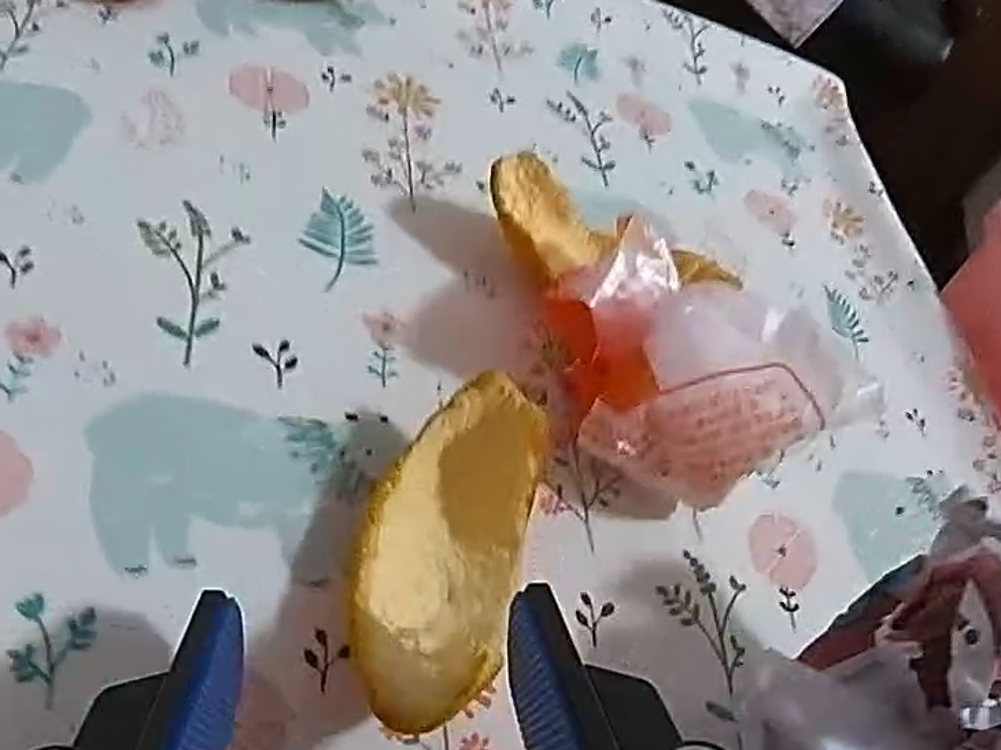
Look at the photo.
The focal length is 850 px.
[INFO] camera depth of the curved orange peel near column 438, row 557: 145 millimeters
[INFO] grip width for the curved orange peel near column 438, row 557: 30 millimeters
